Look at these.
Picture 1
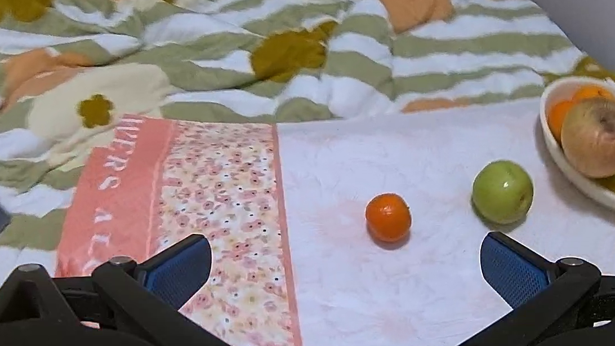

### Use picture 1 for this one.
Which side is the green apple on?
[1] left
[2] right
2

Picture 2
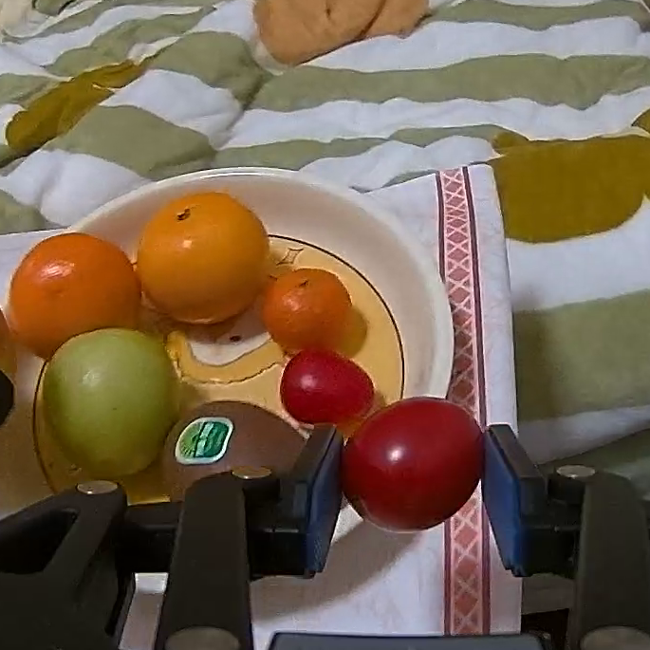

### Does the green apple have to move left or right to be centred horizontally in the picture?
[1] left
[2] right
2

